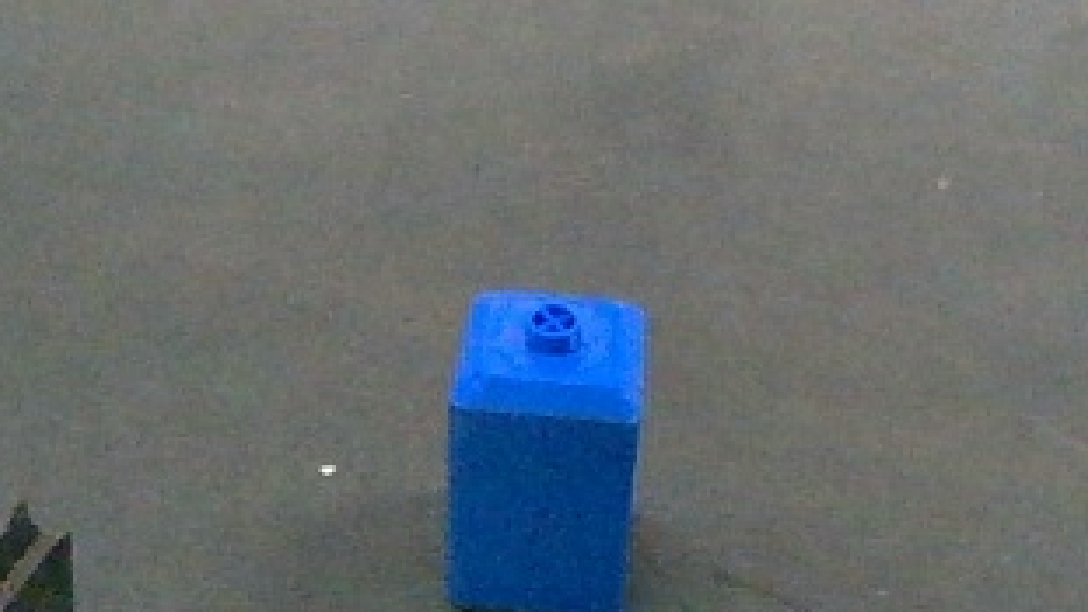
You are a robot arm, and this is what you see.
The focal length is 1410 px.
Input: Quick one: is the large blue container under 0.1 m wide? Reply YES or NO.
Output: YES
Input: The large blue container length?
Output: 0.081 m
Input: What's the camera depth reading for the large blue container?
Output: 0.326 m
